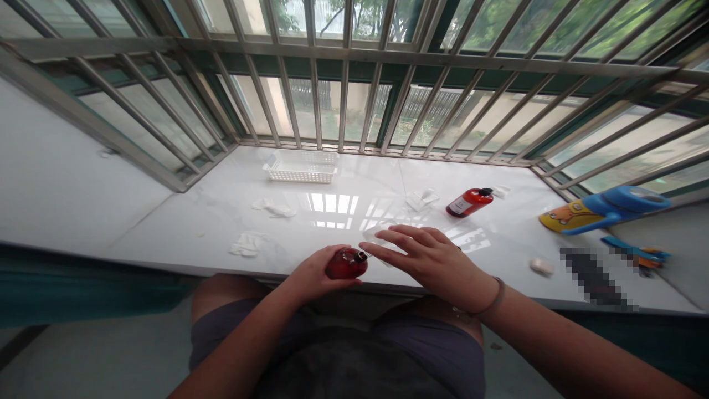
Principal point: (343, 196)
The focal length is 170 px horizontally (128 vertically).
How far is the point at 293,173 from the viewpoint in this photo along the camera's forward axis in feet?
2.050

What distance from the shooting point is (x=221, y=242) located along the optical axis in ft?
1.557

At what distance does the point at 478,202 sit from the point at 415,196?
18.7 cm

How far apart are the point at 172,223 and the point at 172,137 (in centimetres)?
131.4

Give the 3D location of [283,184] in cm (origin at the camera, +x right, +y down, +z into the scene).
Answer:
(-23.5, -6.5, 67.3)

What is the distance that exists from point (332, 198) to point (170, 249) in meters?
0.873

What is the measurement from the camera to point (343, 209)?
4.479 ft

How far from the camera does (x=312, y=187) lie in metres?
0.699

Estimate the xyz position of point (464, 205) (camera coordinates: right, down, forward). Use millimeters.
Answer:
(366, 32, 517)

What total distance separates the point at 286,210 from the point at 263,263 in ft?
0.650

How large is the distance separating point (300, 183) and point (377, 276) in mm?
481

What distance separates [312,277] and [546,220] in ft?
2.526

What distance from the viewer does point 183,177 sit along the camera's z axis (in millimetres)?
630

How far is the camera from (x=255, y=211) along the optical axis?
549mm

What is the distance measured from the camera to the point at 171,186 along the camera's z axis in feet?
1.871

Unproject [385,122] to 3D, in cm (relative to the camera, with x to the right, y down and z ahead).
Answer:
(18.0, -42.2, 73.2)

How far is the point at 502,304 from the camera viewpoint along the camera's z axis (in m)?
0.201

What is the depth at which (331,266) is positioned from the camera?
337mm
